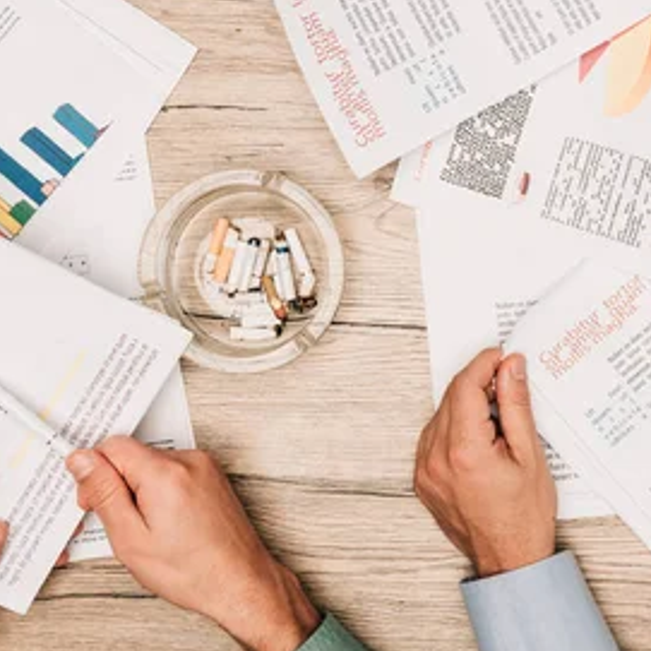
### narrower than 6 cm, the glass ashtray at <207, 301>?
nope

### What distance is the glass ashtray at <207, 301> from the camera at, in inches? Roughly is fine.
41 in

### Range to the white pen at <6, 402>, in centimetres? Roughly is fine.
99 cm

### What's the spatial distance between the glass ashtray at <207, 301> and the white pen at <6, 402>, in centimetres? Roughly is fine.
14 cm

